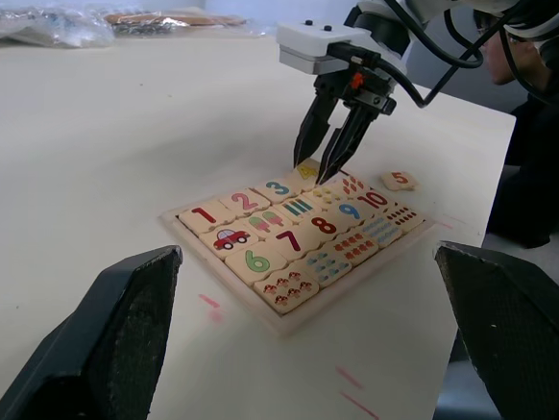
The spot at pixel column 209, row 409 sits 16.7 cm from the camera.
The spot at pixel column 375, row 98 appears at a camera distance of 29.5 cm.
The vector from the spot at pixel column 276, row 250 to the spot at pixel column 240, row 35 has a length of 71.0 cm.
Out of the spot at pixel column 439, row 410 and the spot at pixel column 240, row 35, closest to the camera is the spot at pixel column 439, row 410.
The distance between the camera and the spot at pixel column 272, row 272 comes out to 24.4 cm.
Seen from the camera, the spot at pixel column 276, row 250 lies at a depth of 26.2 cm.
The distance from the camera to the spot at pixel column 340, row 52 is 25.1 cm.
